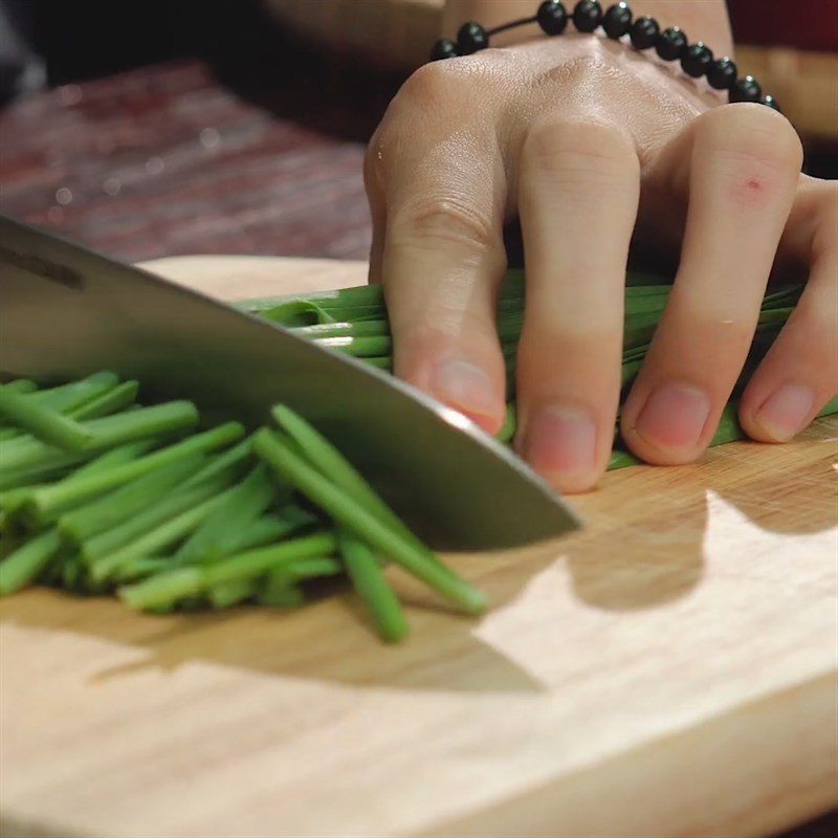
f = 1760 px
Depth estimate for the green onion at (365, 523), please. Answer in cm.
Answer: 26.9 centimetres.
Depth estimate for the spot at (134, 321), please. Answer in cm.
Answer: 30.2 centimetres.
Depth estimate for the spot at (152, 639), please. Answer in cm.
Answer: 27.1 centimetres.
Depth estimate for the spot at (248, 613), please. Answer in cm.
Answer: 27.6 centimetres.
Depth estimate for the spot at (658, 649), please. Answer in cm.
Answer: 26.8 centimetres.
